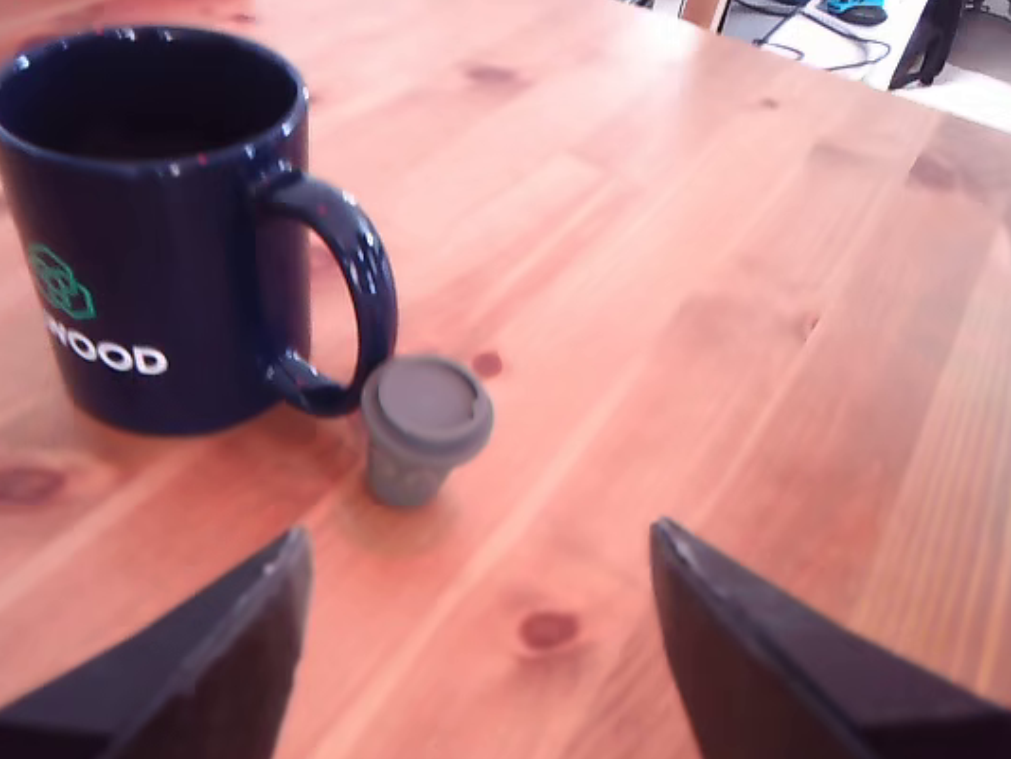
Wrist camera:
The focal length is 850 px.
**Question:** Please identify which of the dark cup near <156, 241> and the brown table near <741, 335> is nearest the camera. Format: JSON
**Answer:** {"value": "dark cup"}

**Question:** open gripper how much for the dark cup near <156, 241>? Report lengths in cm. Roughly is fine. Format: JSON
**Answer:** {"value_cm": 9}

